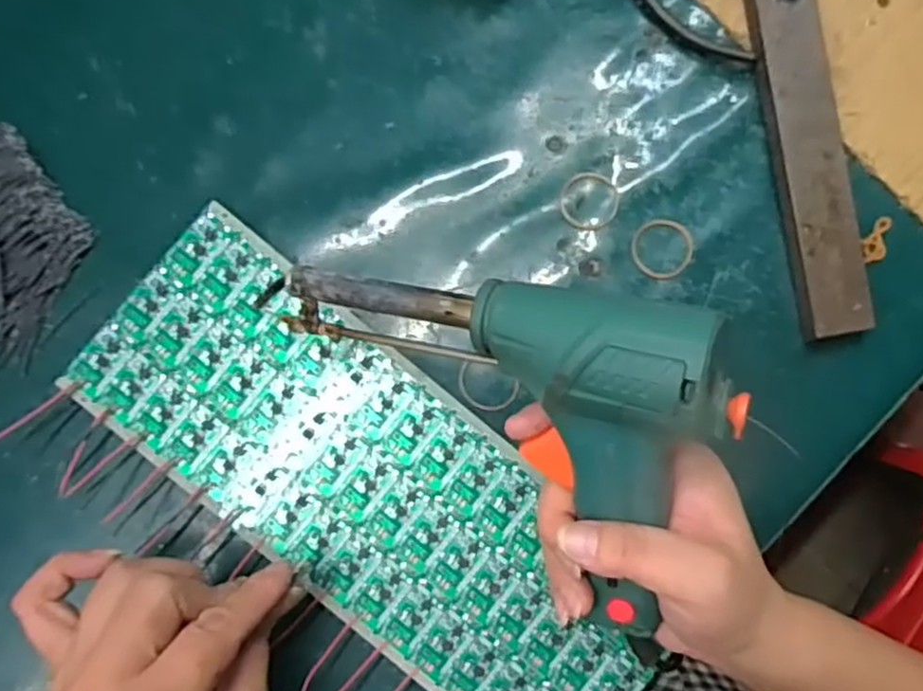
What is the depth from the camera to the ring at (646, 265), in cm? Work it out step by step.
Edges: (630, 249), (695, 249)
Actual size parallel to the image plane ≈ 3.3 cm
Size in the image = 695 - 630 = 65 px
Focal length ≈ 750 px
Depth = focal length * actual size / size in the image = 750 * 3.3 / 65 = 38.1 cm
